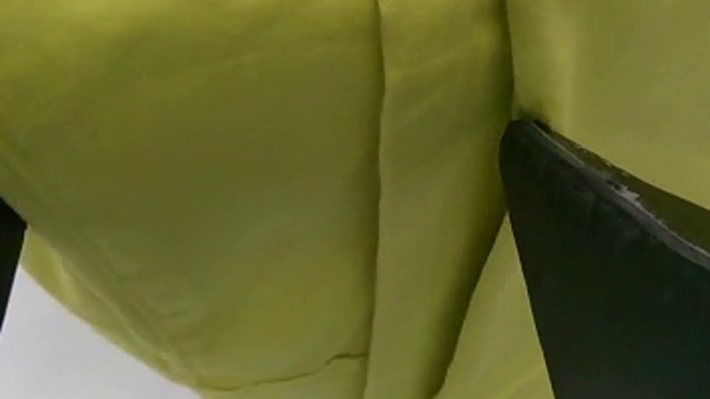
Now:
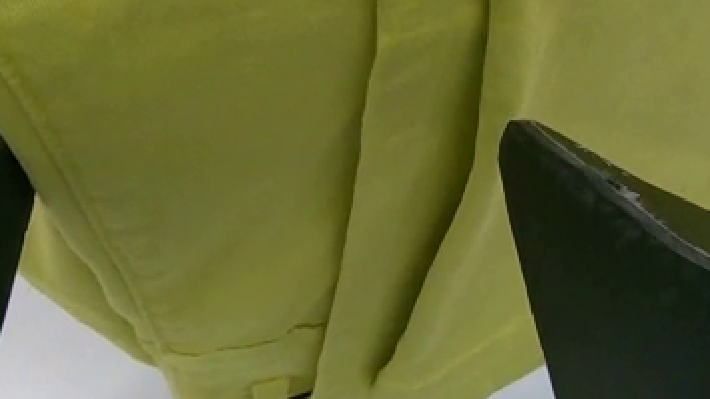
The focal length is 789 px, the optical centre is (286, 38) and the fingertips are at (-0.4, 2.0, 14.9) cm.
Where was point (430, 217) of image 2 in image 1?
[466, 246]
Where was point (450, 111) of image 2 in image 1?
[474, 138]
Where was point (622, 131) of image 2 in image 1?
[672, 142]
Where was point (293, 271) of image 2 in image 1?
[325, 304]
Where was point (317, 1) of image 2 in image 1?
[315, 38]
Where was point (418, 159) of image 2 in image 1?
[445, 189]
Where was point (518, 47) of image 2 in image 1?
[545, 69]
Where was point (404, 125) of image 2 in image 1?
[425, 156]
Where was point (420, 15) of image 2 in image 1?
[429, 44]
